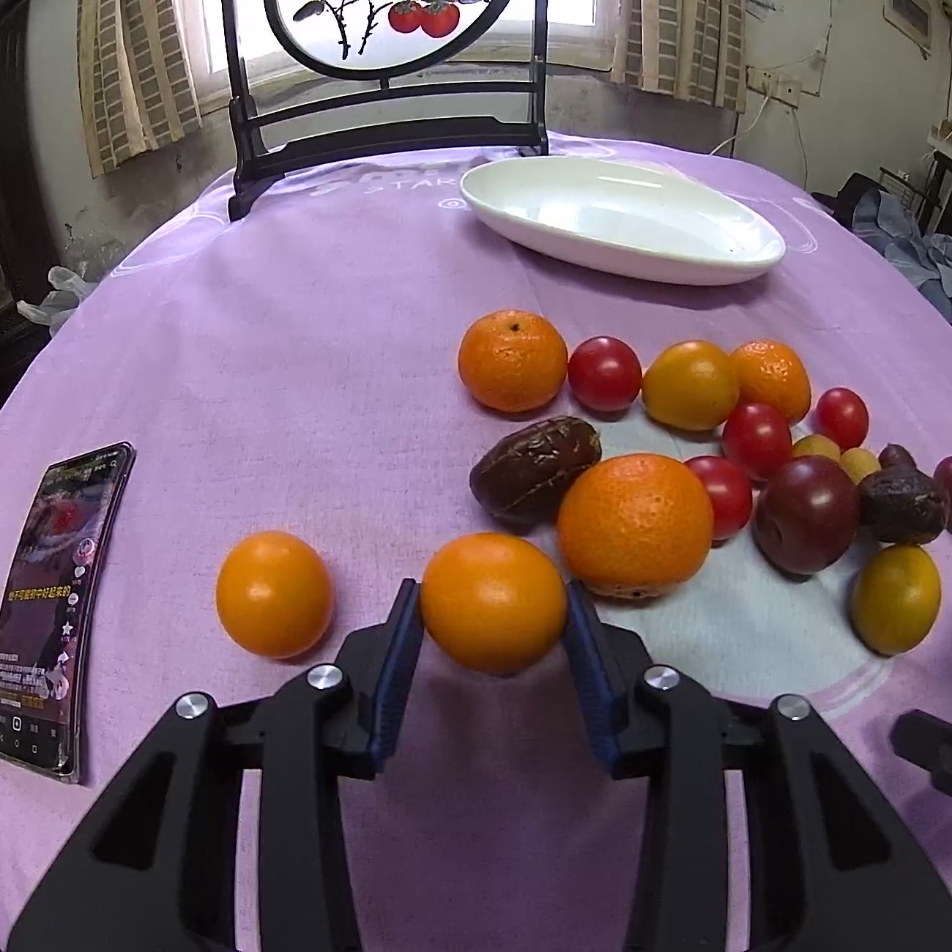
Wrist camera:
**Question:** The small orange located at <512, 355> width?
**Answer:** approx. 42 mm

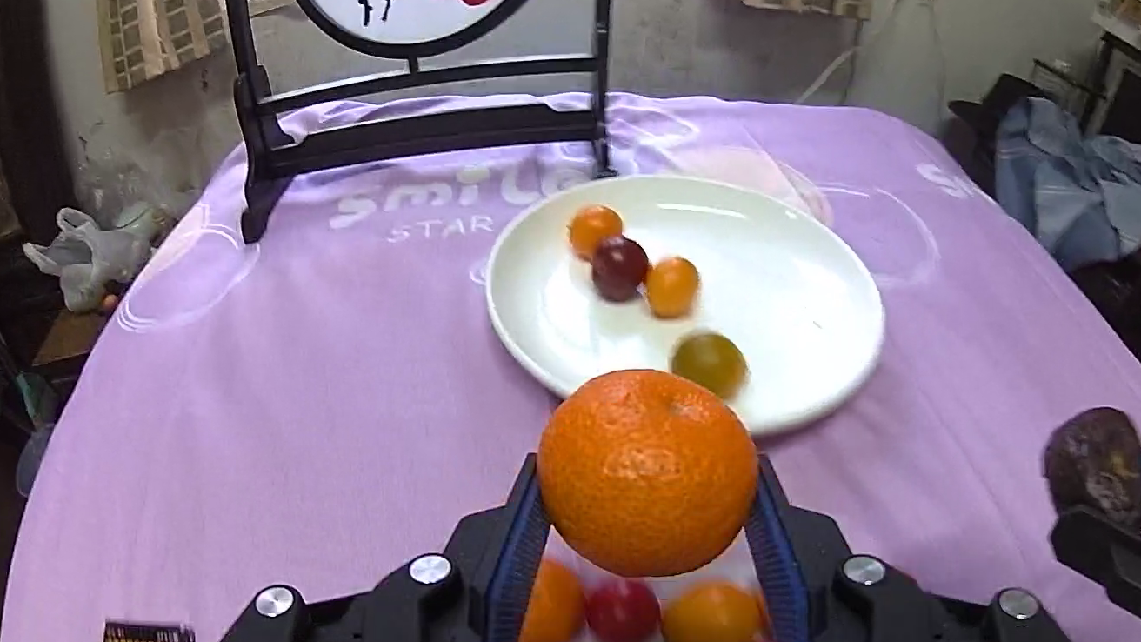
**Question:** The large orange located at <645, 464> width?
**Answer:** approx. 43 mm

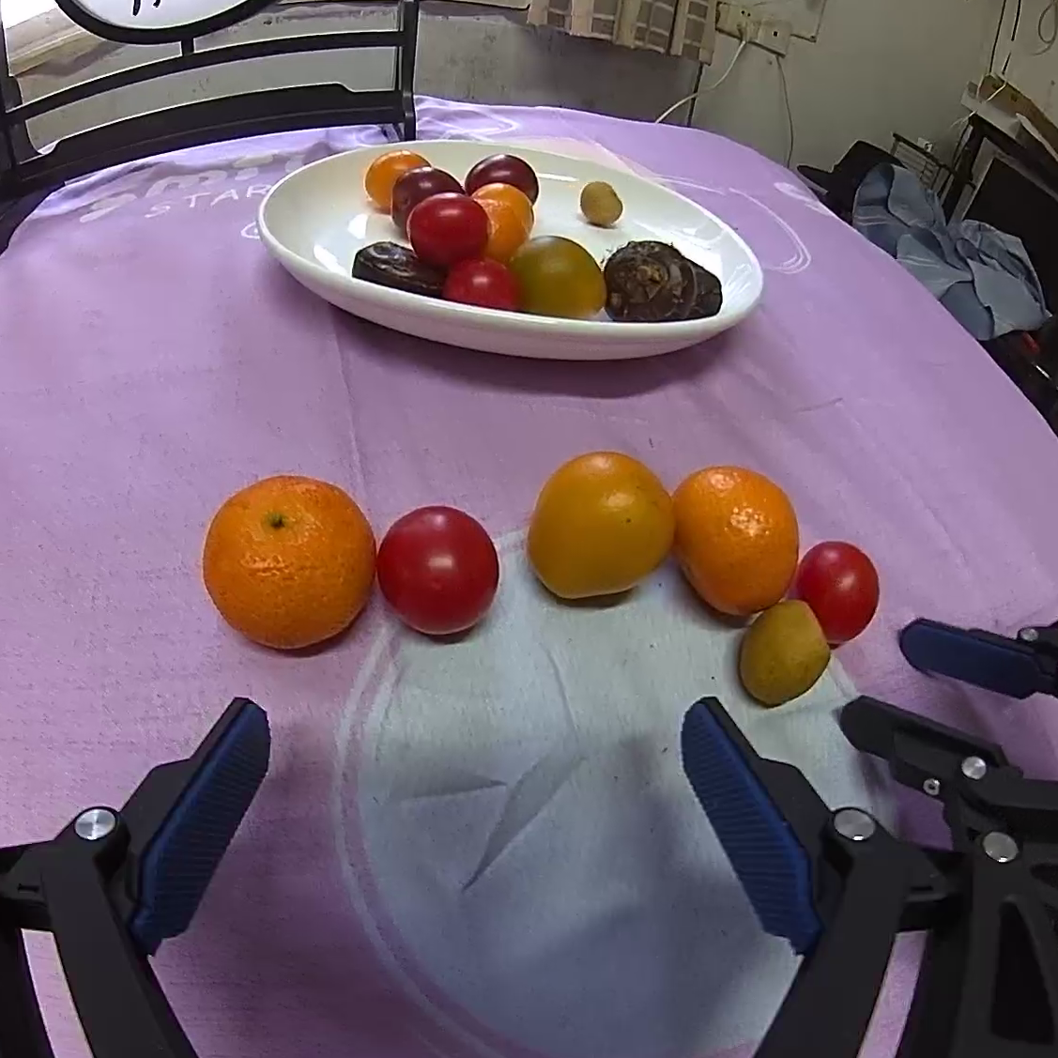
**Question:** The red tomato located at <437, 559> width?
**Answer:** approx. 30 mm

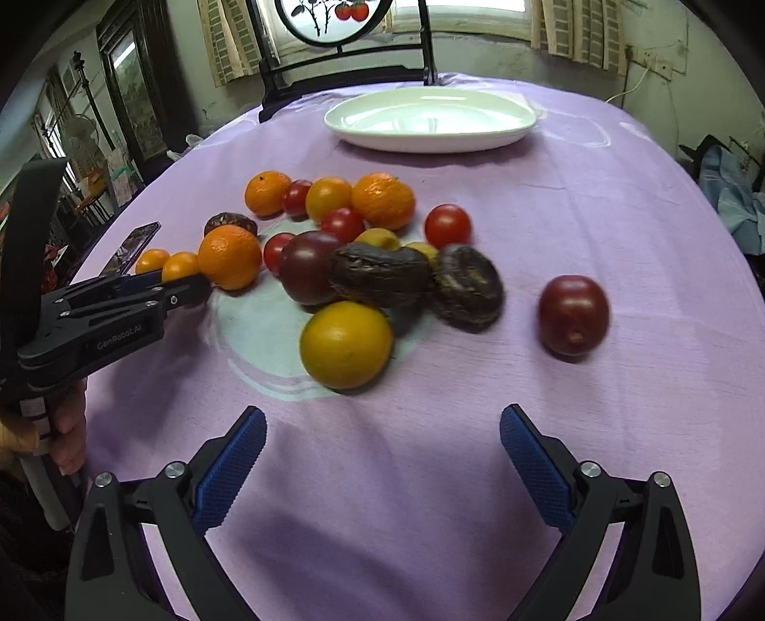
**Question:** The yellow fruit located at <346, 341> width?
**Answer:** approx. 37 mm

